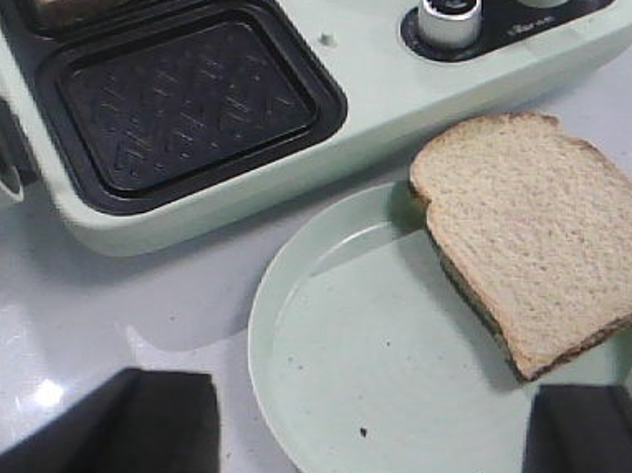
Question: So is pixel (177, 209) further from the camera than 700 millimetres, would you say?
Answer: no

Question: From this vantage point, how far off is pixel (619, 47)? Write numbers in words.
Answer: four hundred fifty-one millimetres

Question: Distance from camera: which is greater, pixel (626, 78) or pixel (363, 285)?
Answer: pixel (626, 78)

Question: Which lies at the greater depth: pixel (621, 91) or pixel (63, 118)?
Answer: pixel (621, 91)

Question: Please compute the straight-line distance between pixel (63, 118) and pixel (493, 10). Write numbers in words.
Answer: two hundred thirty-one millimetres

